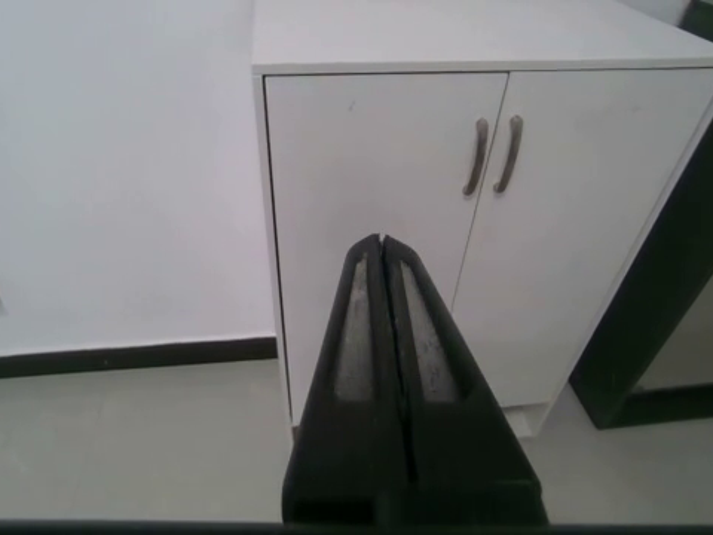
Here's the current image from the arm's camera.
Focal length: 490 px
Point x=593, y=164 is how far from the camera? 58.8 centimeters
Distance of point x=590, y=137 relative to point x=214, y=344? 85.1 centimeters
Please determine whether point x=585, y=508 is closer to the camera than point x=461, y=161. no
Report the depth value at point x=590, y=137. 56.1 centimeters
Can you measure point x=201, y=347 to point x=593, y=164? 86.2 centimeters
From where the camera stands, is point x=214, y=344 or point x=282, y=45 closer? point x=282, y=45
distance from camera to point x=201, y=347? 108.7 centimeters
